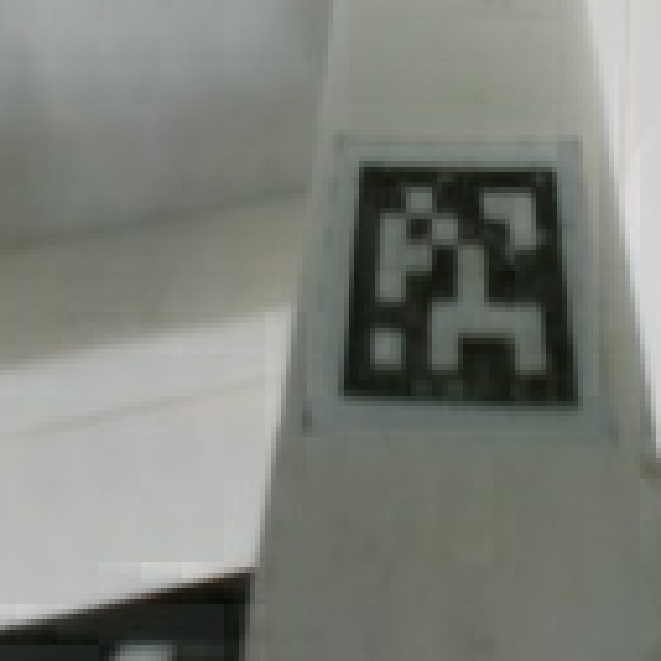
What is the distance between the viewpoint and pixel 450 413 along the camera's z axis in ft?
0.225

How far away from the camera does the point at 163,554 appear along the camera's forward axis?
0.141m

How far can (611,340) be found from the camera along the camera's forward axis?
7.1cm

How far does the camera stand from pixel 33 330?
13.7cm

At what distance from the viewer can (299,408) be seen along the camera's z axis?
0.070 m

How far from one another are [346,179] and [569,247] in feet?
0.075

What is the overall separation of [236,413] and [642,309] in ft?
0.222

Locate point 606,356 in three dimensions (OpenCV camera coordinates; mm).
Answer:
(24, 1, 70)

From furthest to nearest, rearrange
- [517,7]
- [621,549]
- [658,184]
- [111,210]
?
[111,210] → [658,184] → [517,7] → [621,549]

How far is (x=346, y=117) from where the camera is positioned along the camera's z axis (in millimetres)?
89

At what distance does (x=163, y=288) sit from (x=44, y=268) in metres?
0.023

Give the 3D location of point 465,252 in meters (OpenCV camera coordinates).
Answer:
(0.013, -0.004, 0.078)

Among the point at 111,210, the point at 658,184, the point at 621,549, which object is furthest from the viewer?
the point at 111,210

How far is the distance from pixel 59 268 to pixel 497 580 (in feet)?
0.347

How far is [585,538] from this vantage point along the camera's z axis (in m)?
0.061

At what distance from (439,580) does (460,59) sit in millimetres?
43

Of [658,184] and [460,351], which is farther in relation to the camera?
[658,184]

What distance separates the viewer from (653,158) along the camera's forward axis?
0.414 ft

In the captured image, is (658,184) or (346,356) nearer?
(346,356)

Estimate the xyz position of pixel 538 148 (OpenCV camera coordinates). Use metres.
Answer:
(0.022, -0.011, 0.085)

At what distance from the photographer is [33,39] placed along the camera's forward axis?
142mm

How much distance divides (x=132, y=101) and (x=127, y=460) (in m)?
0.035

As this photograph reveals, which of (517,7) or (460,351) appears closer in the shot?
(460,351)
